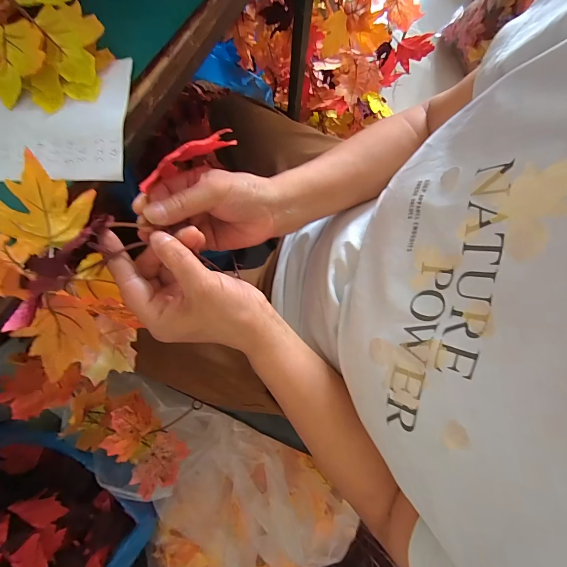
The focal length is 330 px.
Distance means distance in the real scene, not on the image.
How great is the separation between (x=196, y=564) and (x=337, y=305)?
2.301ft

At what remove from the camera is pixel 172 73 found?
1.161ft

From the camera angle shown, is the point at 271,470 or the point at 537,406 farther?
the point at 271,470

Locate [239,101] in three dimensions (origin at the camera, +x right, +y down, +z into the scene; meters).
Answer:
(-0.085, -0.349, 0.598)

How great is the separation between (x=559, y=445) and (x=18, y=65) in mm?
500

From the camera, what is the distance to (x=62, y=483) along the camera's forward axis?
0.76m

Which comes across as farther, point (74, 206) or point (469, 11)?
point (469, 11)

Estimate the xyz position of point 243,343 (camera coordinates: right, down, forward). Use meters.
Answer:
(-0.032, 0.046, 0.258)

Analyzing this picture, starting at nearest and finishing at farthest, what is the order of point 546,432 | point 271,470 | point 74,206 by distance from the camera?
point 546,432 < point 74,206 < point 271,470

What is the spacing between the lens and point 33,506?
64.1cm

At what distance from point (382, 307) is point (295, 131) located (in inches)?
16.66

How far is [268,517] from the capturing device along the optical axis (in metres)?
0.52

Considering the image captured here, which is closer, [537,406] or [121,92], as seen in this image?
[537,406]

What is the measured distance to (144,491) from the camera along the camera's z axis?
0.54m

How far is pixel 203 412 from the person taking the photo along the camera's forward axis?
1.919 feet

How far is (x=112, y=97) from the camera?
1.038 feet

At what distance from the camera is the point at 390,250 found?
251 millimetres

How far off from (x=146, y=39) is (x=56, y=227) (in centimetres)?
36.9

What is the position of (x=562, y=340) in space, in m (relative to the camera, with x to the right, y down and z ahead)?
(0.132, 0.026, 0.160)

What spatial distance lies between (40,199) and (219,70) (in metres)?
0.74

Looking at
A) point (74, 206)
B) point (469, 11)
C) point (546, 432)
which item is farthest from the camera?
point (469, 11)

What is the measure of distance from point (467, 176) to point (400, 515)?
26.2 centimetres

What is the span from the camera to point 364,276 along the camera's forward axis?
0.27 metres
